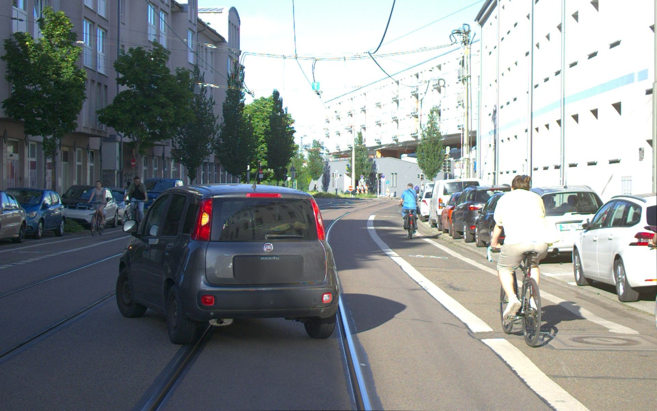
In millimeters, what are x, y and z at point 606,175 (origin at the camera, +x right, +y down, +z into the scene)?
(7835, -717, 32744)

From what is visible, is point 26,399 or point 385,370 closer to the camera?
point 26,399

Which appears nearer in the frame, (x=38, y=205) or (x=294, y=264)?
(x=294, y=264)

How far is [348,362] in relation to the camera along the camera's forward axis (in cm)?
1034

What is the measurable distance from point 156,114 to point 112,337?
43097 mm

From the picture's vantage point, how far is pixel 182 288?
11.1m

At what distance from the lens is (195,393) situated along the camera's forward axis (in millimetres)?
8597

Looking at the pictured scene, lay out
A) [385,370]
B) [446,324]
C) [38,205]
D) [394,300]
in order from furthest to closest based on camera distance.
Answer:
[38,205] → [394,300] → [446,324] → [385,370]

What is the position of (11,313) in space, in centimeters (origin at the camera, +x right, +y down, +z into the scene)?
(-366, 130, 1361)

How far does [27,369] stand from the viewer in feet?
31.9

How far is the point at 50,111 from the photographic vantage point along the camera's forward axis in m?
40.4

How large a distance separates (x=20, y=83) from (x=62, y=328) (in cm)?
3019

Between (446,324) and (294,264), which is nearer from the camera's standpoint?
(294,264)

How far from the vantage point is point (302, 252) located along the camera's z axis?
10.8 m

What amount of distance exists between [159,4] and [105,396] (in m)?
58.6

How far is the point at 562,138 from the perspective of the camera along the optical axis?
39.6 metres

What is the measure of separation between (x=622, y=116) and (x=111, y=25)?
103 feet

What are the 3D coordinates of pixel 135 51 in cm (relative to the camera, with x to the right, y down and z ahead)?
(-916, -711, 5621)

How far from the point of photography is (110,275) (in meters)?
19.6

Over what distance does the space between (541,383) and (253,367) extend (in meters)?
2.39

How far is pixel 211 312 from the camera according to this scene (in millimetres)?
10575

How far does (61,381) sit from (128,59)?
180 feet

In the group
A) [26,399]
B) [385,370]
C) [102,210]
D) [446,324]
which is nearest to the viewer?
[26,399]
